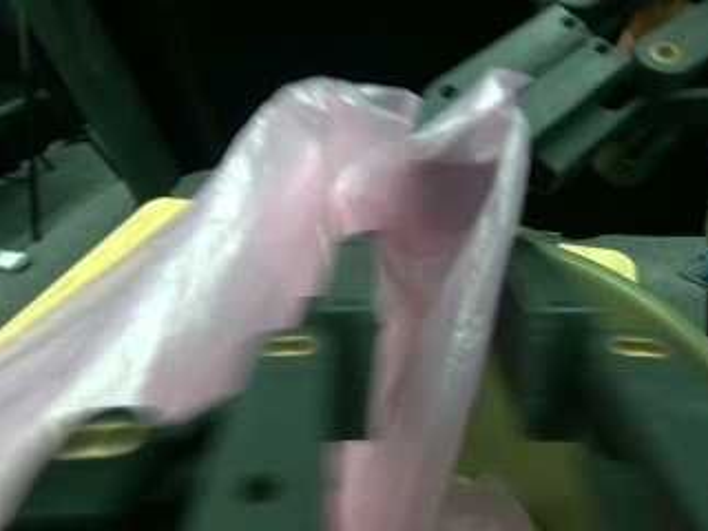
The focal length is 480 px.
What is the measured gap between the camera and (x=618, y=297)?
0.566ft

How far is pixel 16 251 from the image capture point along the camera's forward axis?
69.22 inches

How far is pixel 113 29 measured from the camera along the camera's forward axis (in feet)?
4.213

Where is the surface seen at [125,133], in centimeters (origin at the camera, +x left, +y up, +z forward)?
(64.5, 37.4, 142.0)

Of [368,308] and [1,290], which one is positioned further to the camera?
[1,290]

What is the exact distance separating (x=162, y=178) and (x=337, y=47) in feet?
2.539

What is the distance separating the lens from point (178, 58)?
4.273 feet

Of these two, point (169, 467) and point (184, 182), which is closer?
point (169, 467)

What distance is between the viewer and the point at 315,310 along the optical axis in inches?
3.35

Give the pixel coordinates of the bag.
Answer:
[414,275]

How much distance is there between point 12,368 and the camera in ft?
1.504

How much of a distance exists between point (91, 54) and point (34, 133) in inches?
26.45

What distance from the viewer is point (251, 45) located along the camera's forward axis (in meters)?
1.171

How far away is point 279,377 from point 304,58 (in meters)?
1.172

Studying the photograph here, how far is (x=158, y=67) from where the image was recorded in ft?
4.442

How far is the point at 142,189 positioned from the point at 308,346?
1.623 meters

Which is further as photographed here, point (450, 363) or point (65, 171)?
point (65, 171)

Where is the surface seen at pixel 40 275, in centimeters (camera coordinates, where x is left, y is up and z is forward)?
(101.3, -3.3, 164.9)
